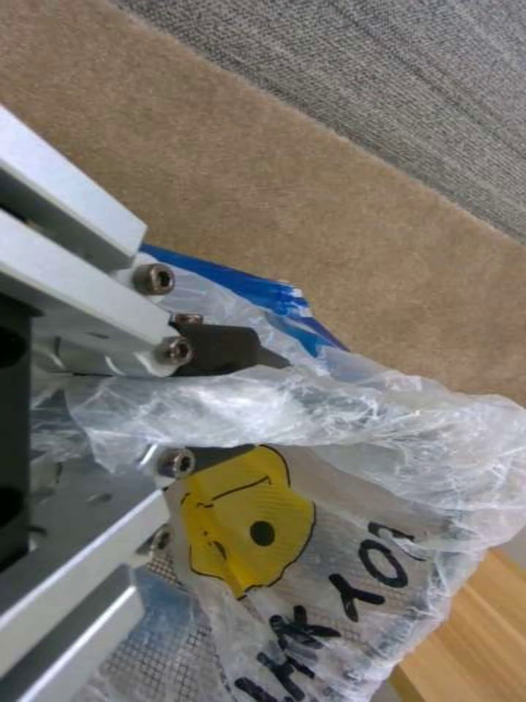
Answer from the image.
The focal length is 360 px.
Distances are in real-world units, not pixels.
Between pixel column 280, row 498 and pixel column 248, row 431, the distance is 13.8 centimeters.
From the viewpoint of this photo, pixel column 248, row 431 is 10.9 centimeters away.
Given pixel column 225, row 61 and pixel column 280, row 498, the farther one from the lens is pixel column 225, row 61.
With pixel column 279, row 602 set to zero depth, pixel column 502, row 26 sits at 27.0 centimeters.
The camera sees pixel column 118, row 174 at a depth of 40.7 centimeters.
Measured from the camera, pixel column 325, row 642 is 19.3 centimeters away.
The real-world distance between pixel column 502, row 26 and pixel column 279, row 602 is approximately 69.4 centimeters.
